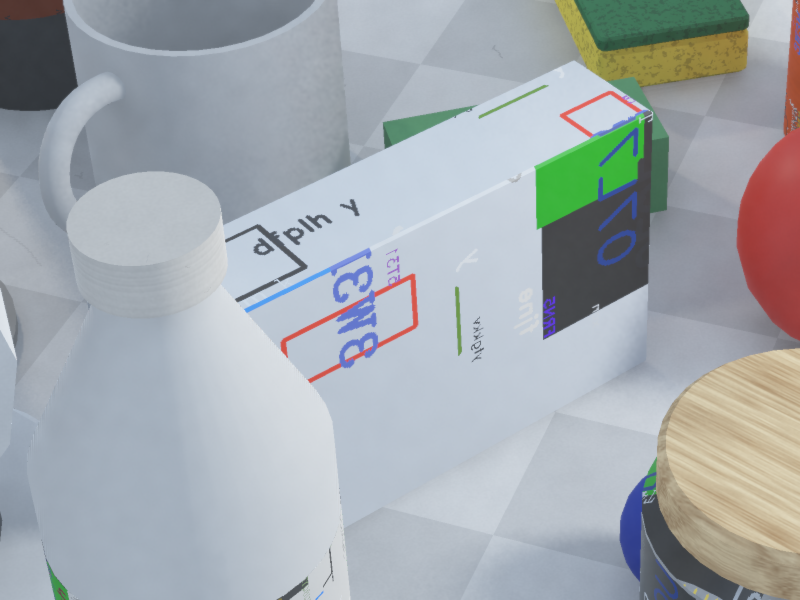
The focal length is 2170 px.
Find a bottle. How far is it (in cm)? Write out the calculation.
Pixel: (179, 422)
Edge pixels: (46, 405), (306, 379)
Size in the image = √((306 - 46)² + (405 - 379)²) = 261 px
Real size ≈ 5.4 cm
Distance from the camera = focal length · real size / size in the image = 2170 · 5.4 / 261 = 44.9 cm
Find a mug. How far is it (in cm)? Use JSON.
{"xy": [202, 100], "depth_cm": 69.3}
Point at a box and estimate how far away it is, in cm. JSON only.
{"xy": [459, 278], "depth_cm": 60.8}
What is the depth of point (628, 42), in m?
0.784
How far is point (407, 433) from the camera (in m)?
0.629
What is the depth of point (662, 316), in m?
0.700
